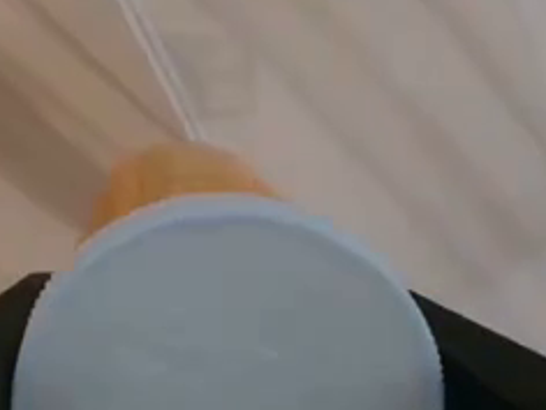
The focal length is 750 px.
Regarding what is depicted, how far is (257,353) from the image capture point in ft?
0.25

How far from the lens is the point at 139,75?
0.24m

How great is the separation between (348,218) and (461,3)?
81 mm

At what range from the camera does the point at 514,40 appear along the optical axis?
10.57 inches

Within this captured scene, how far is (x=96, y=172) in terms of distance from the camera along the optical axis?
0.24m

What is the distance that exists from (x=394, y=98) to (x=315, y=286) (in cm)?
19.4

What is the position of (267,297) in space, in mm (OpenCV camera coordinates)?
(-1, 9, 75)

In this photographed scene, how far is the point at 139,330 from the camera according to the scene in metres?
0.07

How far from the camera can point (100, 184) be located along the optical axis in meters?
0.24

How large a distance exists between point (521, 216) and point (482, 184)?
0.02m

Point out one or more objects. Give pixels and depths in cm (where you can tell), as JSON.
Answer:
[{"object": "clear tub", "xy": [519, 79]}, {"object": "medicine bottle", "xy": [223, 383], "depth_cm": 7.6}]

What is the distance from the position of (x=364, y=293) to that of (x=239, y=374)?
15 millimetres

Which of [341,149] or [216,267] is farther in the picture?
[341,149]

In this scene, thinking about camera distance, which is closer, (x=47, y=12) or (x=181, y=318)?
(x=181, y=318)

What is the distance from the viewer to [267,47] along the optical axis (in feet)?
0.81

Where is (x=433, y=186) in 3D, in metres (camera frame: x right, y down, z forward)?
(0.054, -0.007, 0.274)

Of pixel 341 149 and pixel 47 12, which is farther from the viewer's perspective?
pixel 341 149

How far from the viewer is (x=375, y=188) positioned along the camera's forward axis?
26.9 cm
